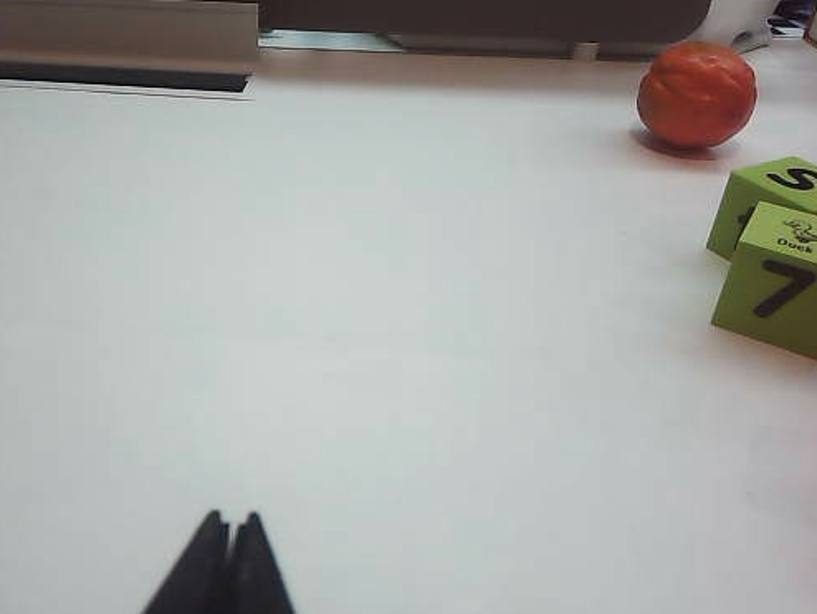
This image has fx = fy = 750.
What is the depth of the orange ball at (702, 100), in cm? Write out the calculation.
True span ≈ 7.8 cm
Opposite edges: (658, 56), (735, 133)
Span in the image = √((735 - 658)² + (133 - 56)²) = 109 px
Distance from the camera = focal length × true span / span in the image = 750 × 7.8 / 109 = 53.7 cm
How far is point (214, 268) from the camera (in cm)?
41.9
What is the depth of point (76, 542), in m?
0.265
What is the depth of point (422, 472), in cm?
29.5
